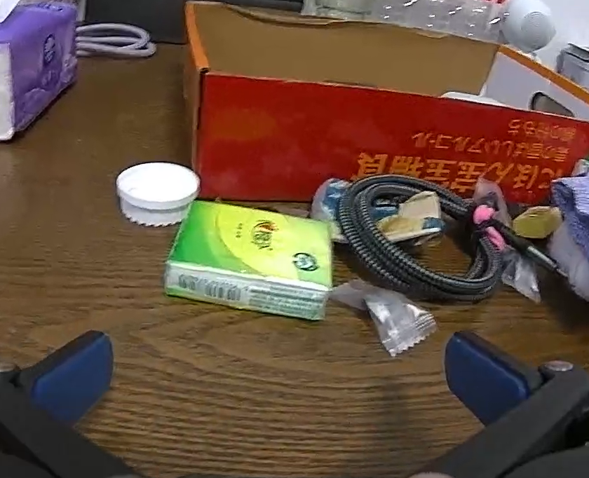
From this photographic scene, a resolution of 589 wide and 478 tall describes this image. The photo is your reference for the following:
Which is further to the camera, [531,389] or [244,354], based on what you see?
[244,354]

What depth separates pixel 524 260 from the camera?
260mm

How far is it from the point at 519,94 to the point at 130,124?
374 mm

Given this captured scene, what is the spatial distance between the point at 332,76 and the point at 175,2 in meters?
0.213

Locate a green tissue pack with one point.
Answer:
[248, 260]

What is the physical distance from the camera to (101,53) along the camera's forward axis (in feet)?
1.583

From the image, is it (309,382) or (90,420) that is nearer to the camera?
(90,420)

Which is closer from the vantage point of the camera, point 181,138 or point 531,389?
point 531,389

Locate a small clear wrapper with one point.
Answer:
(398, 319)

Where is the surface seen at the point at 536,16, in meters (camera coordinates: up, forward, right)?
(0.309, 0.636, 0.345)

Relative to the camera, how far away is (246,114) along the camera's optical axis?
0.254 m

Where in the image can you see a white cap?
(157, 193)

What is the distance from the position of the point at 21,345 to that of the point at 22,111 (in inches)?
7.61

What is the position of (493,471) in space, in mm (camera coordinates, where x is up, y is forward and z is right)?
(-33, 65, 28)

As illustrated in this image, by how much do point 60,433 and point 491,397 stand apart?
9.3cm

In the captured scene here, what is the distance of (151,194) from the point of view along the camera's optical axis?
0.815ft

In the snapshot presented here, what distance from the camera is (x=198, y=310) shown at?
210 millimetres

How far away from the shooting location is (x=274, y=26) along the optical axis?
448mm

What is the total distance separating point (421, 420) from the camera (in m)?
0.180

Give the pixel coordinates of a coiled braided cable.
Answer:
(423, 242)

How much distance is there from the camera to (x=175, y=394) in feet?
0.569
